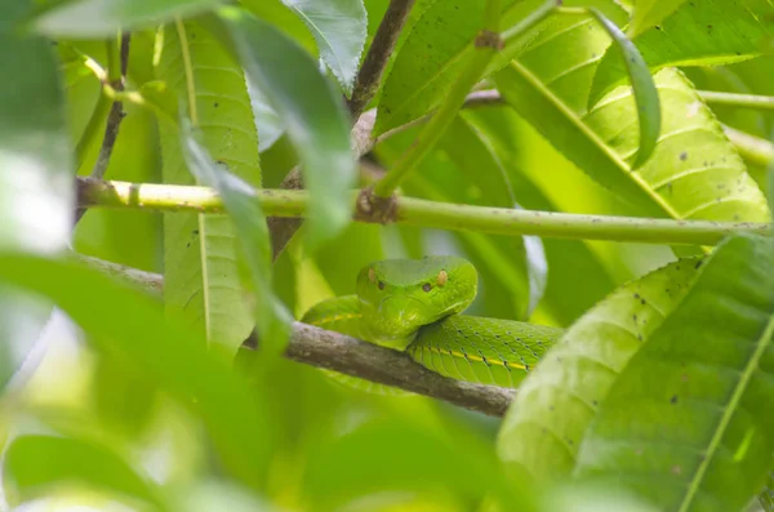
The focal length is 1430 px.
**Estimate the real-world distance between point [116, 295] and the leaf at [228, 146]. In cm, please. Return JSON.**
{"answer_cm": 12.6}

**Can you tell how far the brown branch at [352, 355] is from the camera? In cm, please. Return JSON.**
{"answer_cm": 34.1}

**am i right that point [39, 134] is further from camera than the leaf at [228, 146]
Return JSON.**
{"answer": false}

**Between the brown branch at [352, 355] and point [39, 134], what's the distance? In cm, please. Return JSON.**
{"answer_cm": 13.9}

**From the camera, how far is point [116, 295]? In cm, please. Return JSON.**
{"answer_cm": 18.4}

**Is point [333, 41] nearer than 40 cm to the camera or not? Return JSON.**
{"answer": true}

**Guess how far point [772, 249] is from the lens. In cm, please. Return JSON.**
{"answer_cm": 24.9}

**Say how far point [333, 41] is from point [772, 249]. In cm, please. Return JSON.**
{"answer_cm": 8.9}

